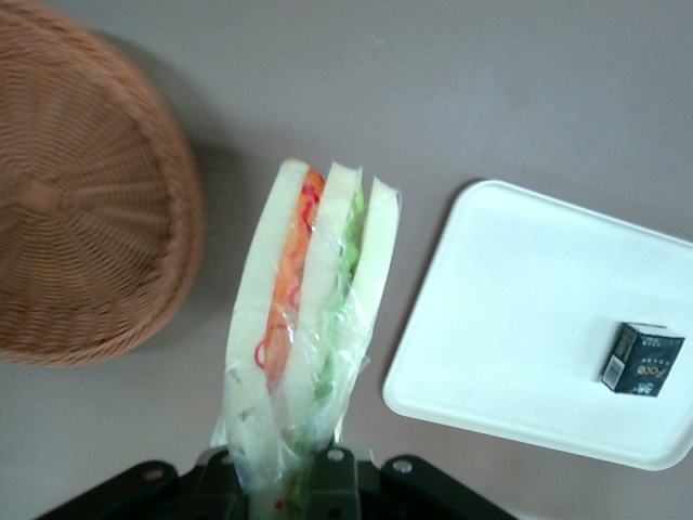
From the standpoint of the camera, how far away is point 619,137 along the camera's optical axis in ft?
1.240

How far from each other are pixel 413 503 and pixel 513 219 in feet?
1.125

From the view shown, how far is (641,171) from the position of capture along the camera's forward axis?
1.276 feet

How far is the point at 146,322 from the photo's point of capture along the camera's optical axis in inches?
14.27

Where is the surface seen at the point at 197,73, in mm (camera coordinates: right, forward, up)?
(-126, 347, 160)

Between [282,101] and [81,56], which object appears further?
[282,101]

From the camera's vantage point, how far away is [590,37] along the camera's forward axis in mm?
350

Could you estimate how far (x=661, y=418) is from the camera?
1.587ft

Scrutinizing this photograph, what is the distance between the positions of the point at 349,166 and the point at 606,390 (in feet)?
1.244

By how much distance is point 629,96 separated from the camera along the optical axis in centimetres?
36.7

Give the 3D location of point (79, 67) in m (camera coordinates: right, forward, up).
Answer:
(-0.206, 0.318, 0.151)

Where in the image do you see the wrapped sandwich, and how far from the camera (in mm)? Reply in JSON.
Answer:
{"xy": [309, 325], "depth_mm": 126}

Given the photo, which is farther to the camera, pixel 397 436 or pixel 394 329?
pixel 397 436

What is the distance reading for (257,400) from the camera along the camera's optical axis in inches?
4.74

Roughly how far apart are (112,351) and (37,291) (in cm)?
9.6

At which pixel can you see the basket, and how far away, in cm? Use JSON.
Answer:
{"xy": [87, 195], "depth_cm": 36.2}

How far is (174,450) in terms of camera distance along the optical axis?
477 mm

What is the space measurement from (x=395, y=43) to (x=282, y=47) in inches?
3.70

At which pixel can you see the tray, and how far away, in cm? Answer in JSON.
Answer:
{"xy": [520, 325], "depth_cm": 43.6}
